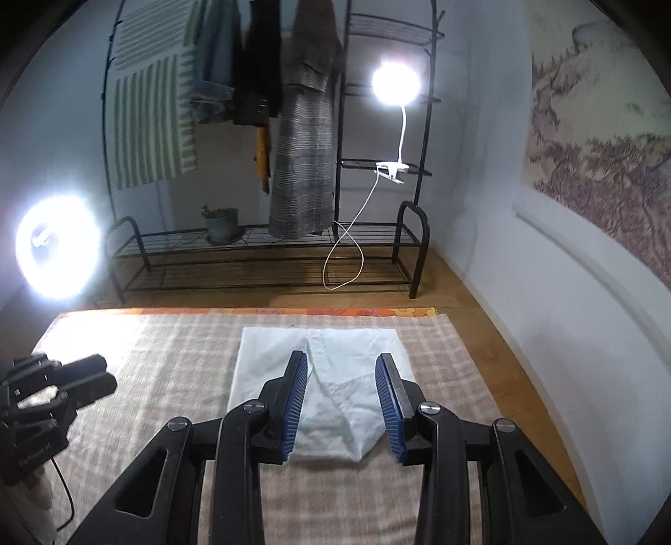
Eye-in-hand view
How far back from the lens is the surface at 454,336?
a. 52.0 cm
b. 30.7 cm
a
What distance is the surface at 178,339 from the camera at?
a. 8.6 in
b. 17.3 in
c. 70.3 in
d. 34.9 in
b
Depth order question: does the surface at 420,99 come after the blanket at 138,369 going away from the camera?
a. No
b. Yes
b
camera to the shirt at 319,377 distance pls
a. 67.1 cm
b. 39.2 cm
b
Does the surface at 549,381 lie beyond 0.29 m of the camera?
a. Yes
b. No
a
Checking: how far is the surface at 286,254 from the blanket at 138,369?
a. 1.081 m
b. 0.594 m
a
